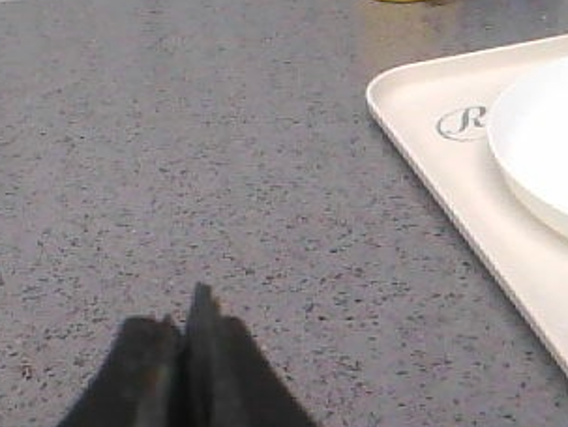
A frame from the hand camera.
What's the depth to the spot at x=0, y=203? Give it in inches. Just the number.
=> 18
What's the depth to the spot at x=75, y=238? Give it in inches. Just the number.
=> 16
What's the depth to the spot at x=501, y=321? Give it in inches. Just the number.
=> 14
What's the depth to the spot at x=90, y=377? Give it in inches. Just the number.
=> 13
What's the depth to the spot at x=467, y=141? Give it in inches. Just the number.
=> 18
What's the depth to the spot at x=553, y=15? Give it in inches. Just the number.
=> 23
